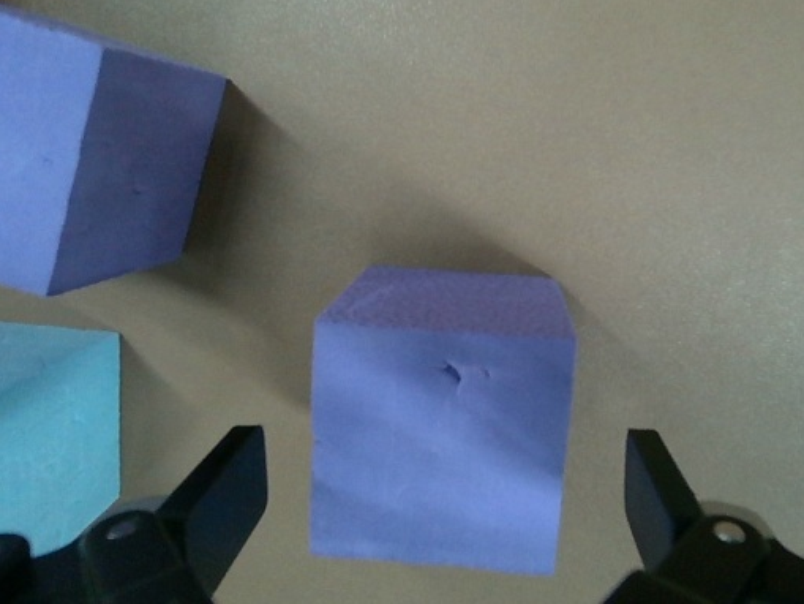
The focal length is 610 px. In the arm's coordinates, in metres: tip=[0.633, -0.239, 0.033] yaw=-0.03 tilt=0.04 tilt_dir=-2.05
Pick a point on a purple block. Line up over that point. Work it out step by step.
Purple block: at (443, 422)
Going straight down, the gripper lands at: (445, 463)
Gap right in the image ~ 0.001 m
Gap up in the image ~ 0.021 m
Image right, in the arm's axes = (cos(yaw), sin(yaw)) = (cos(-0.03), sin(-0.03)) = (1.000, -0.030)
Image up, in the arm's axes = (-sin(yaw), cos(yaw)) = (0.030, 1.000)
Move = gap right * image right + gap up * image up = 0.001 * (1.000, -0.030) + 0.021 * (0.030, 1.000) = (0.002, 0.021) m
Goal = tip + move = (0.633, -0.239) + (0.002, 0.021) = (0.635, -0.218) m
Length of the move = sqrt(0.002**2 + 0.021**2) = 0.021 m
Already lined up (within 0.02 m)? 0.021 >= 0.02, so no
